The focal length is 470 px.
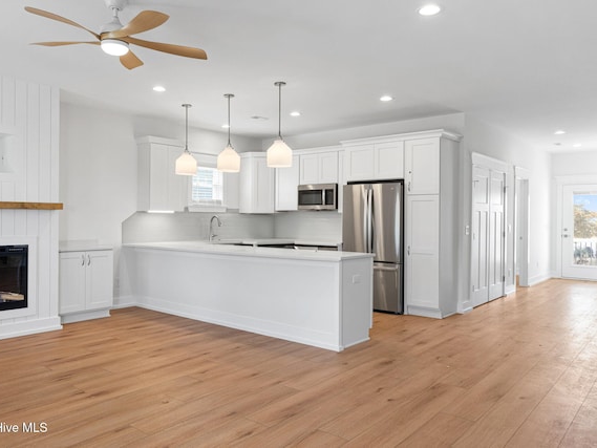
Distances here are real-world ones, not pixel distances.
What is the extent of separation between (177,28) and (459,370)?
3574 millimetres

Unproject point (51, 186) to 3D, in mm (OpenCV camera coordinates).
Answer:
(-2760, -423, 5146)

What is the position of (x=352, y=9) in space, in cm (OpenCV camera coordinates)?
(37, -149, 325)

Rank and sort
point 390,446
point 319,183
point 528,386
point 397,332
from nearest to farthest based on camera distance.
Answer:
point 390,446
point 528,386
point 397,332
point 319,183

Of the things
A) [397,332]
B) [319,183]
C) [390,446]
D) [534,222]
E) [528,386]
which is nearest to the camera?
[390,446]

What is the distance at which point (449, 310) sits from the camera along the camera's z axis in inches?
246

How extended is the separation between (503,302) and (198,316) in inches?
184

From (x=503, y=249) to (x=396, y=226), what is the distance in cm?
261

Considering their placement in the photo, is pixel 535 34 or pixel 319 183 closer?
pixel 535 34

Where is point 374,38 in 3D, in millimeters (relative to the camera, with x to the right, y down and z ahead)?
(605, -1491, 3754)

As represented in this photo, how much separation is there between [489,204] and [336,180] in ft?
7.75

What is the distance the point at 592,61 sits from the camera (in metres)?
4.33

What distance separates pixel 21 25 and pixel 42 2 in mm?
506

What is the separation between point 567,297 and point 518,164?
95.9 inches

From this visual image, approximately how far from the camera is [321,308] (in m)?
4.53

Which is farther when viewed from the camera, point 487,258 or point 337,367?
point 487,258

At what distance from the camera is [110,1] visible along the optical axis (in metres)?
3.00

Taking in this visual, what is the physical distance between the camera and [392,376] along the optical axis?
3748 millimetres

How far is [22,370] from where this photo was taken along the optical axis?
12.3 ft

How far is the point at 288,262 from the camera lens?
4.76 metres

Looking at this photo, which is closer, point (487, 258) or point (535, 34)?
point (535, 34)

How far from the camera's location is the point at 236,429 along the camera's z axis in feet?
9.03

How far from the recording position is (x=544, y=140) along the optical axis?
8.55 meters
